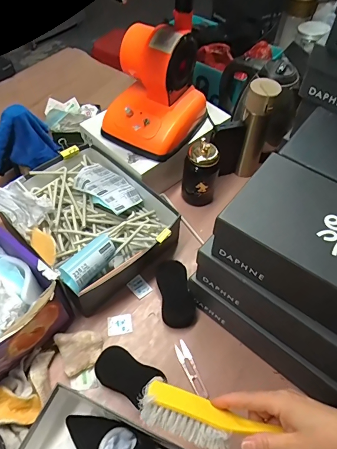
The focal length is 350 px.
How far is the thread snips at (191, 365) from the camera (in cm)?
61.5
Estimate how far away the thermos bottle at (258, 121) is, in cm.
79.8
